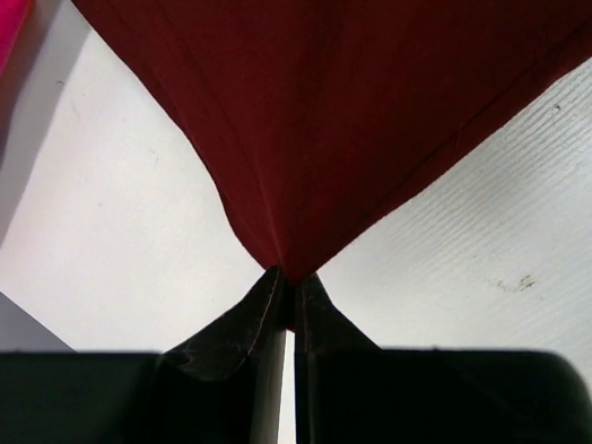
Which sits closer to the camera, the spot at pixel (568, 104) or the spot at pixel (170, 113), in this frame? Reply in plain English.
Between the spot at pixel (568, 104) and the spot at pixel (170, 113), the lens is nearest to the spot at pixel (568, 104).
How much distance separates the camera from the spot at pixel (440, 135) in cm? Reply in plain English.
The scene depth at the spot at pixel (440, 135) is 18.6 cm.
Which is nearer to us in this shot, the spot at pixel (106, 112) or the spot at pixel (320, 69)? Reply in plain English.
Comparing the spot at pixel (106, 112) and the spot at pixel (320, 69), the smaller distance from the camera belongs to the spot at pixel (320, 69).
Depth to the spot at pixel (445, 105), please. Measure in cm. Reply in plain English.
Seen from the camera, the spot at pixel (445, 105) lies at a depth of 18.1 cm.
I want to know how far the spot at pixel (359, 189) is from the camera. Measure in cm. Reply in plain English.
The depth of the spot at pixel (359, 189) is 19.8 cm.
